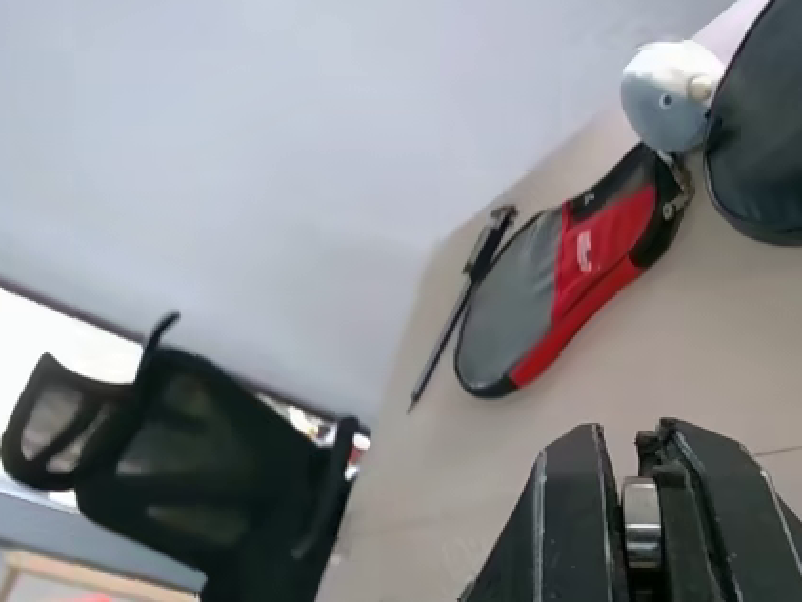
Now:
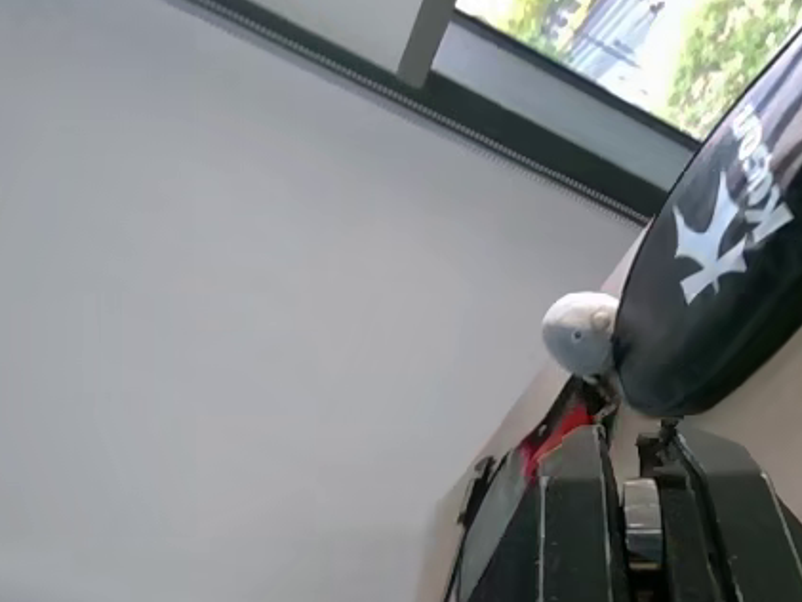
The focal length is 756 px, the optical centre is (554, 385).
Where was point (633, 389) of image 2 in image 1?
[727, 188]
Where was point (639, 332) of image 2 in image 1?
[751, 118]
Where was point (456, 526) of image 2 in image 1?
[461, 275]
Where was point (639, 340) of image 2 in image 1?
[749, 128]
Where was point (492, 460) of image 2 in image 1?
[515, 211]
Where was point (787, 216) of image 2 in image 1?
out of view
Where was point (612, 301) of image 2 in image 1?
[717, 66]
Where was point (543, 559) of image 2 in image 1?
on the gripper
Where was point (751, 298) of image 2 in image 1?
out of view
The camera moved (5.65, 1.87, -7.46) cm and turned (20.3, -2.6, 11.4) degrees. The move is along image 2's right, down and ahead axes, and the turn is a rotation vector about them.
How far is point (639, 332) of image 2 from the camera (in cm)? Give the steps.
Same point in image 1: (751, 118)
Lens distortion: small
Corrected for the turn = (751, 118) rotated by (-20.3, 2.6, -11.4) degrees = (746, 359)
Shift in x = 746 − 639 = 107 px
Pixels from centre = 746 − 554 = 192 px
Depth = (focal length × move right − pixels from centre × move ahead) / shift = (756 × 5.65 − 192 × (-7.46)) / 107 = (4271.4 − (-1432.32)) / 107 = 5703.72 / 107 = 53.3 cm
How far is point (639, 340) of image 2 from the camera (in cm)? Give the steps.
Same point in image 1: (749, 128)
Lens distortion: small
Corrected for the turn = (749, 128) rotated by (-20.3, 2.6, -11.4) degrees = (747, 368)
Shift in x = 747 − 639 = 108 px
Pixels from centre = 747 − 554 = 193 px
Depth = (focal length × move right − pixels from centre × move ahead) / shift = (756 × 5.65 − 193 × (-7.46)) / 108 = (4271.4 − (-1439.78)) / 108 = 5711.18 / 108 = 52.9 cm
